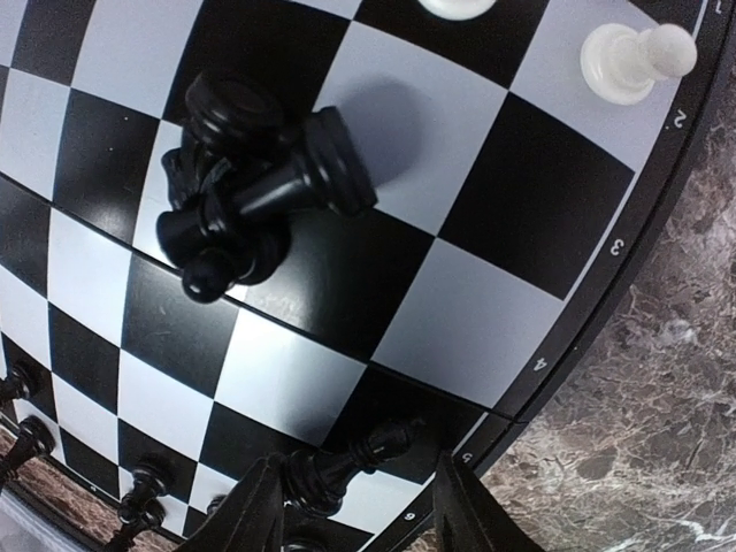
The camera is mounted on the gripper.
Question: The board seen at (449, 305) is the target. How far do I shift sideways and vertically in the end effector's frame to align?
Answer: 0.019 m right; 0.047 m up.

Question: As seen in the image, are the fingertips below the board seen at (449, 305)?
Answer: Yes.

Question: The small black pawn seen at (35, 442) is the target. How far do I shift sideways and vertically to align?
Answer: 0.137 m left; 0.027 m down.

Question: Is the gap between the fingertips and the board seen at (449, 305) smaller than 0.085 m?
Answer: Yes.

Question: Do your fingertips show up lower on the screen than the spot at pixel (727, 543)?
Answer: No.

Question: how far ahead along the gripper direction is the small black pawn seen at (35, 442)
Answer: 0.014 m.

